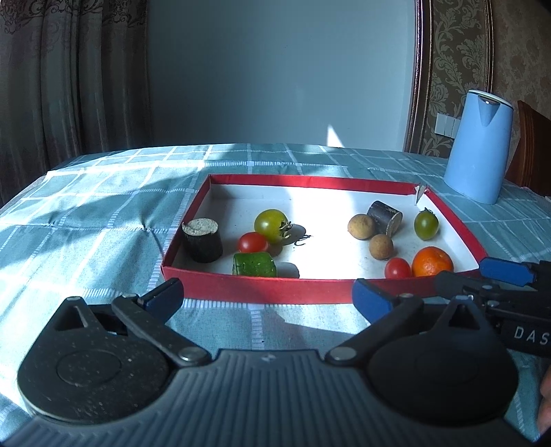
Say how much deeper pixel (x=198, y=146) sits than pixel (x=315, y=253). 327 mm
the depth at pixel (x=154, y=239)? 259 mm
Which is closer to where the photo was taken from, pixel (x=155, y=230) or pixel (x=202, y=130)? pixel (x=155, y=230)
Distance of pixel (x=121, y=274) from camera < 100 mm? no
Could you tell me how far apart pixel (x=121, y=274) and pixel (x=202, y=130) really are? 1061 mm
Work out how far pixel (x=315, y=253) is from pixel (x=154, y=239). 171 mm
